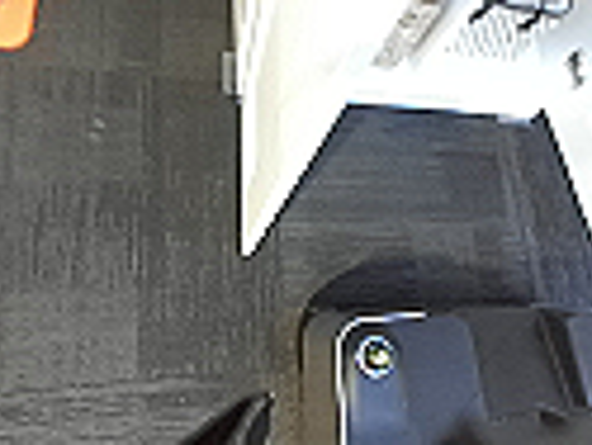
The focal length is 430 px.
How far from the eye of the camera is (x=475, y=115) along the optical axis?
1120 millimetres

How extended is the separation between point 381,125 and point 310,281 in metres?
0.431

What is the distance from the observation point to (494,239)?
103.6 centimetres

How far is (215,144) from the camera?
0.934 meters

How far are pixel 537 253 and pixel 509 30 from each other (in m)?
0.566

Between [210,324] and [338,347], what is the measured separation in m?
0.325

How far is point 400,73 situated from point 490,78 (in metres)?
0.265

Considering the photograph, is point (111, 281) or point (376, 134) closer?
point (111, 281)

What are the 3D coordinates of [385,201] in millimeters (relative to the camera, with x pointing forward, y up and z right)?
(993, 50, 213)

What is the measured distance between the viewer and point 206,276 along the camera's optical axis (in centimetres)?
85.9

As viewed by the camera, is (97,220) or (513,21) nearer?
(97,220)

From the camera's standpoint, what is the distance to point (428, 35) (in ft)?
2.806

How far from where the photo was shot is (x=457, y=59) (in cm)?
102.0

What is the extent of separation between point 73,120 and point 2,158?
0.144 meters

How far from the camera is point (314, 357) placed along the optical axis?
0.689 meters

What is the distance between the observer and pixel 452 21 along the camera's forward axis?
787 mm

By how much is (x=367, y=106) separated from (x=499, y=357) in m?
0.648

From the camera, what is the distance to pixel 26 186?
0.829 m

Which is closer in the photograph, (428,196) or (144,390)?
(144,390)

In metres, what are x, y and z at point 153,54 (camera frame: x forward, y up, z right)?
(0.955, 0.367, -0.308)

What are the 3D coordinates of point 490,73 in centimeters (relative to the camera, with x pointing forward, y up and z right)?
(104.7, 37.5, 48.9)
